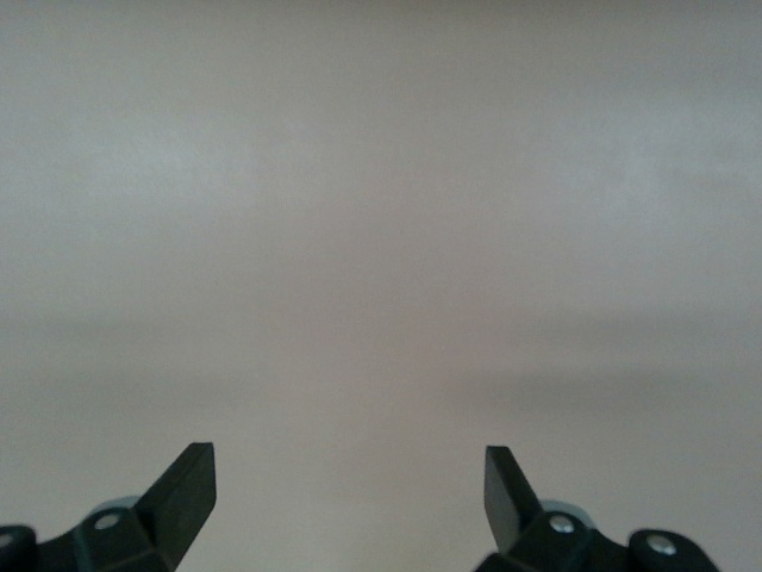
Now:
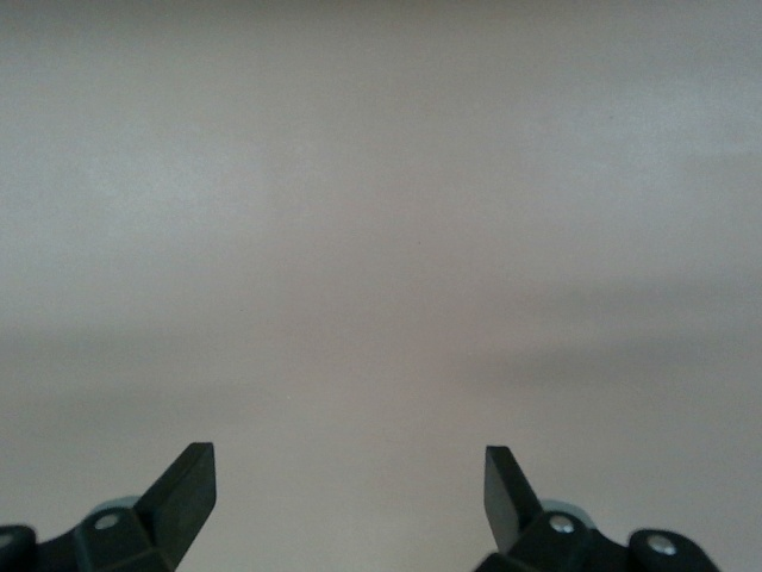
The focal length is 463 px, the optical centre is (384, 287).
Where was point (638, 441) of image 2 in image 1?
[604, 450]
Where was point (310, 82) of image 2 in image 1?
[307, 64]
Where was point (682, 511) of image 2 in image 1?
[642, 524]
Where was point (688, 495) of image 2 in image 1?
[649, 508]
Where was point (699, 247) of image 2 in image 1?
[679, 261]
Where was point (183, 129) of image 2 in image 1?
[177, 99]
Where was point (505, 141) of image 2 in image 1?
[496, 139]
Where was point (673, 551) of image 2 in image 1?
on the gripper
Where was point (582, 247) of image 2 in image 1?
[564, 251]
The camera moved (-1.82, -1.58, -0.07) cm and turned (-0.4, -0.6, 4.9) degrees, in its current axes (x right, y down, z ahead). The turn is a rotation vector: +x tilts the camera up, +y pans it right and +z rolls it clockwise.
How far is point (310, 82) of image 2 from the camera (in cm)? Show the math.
In image 1: (307, 64)
Lens distortion: small
Without the rotation = (307, 64) rotated by (0.4, 0.6, -4.9) degrees = (293, 68)
Parallax in x = 293 − 310 = -17 px
Pixels from centre = 293 − 384 = -91 px
Depth = (focal length × move right − pixels from centre × move ahead) ÷ parallax = (463 × (-1.82) − (-91) × (-0.07)) ÷ (-17) = (-842.66 − 6.37) ÷ (-17) = -849.03 ÷ (-17) = 49.9 cm
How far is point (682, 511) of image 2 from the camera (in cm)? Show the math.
In image 1: (642, 524)
Lens distortion: small
Without the rotation = (642, 524) rotated by (0.4, 0.6, -4.9) degrees = (667, 498)
Parallax in x = 667 − 682 = -15 px
Pixels from centre = 667 − 384 = 283 px
Depth = (focal length × move right − pixels from centre × move ahead) ÷ parallax = (463 × (-1.82) − 283 × (-0.07)) ÷ (-15) = (-842.66 − (-19.81)) ÷ (-15) = -822.85 ÷ (-15) = 54.9 cm
